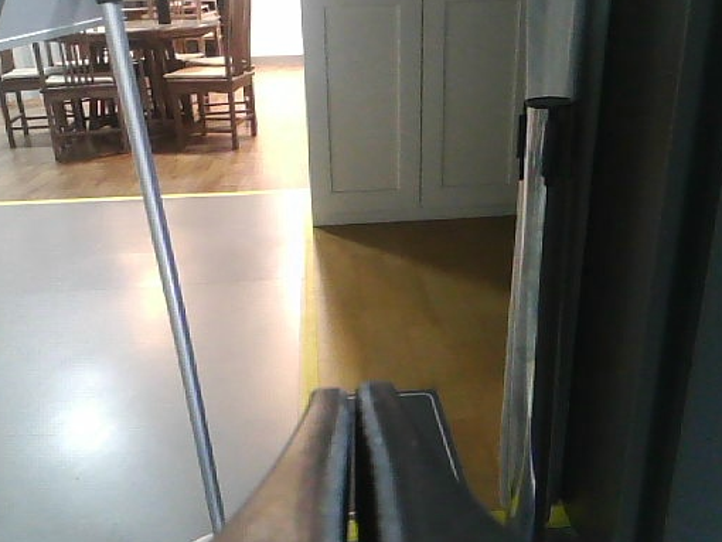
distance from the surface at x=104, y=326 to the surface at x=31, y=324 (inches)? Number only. 9.7
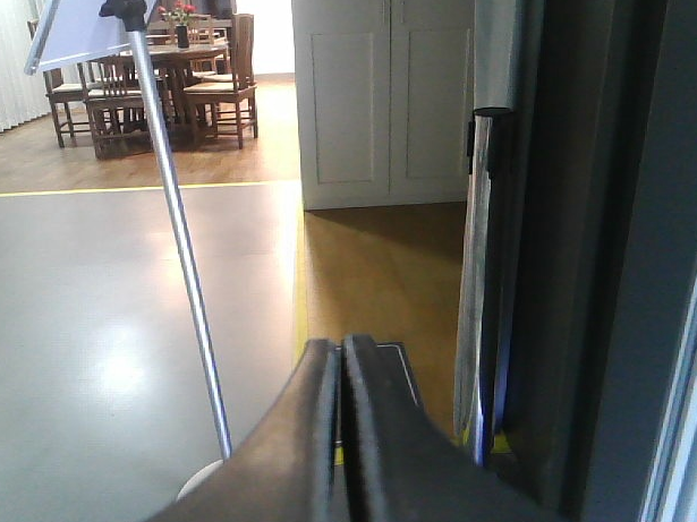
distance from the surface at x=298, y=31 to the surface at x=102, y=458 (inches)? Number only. 80.3
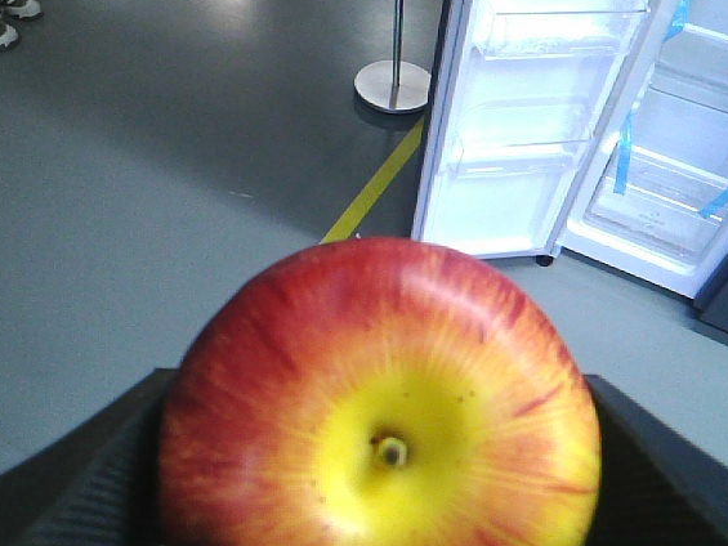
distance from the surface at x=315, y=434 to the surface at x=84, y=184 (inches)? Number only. 72.1
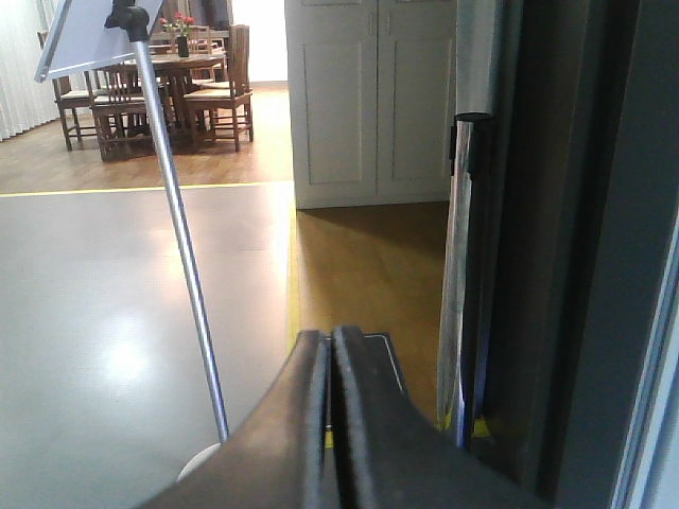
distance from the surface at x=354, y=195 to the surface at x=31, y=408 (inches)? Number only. 78.4
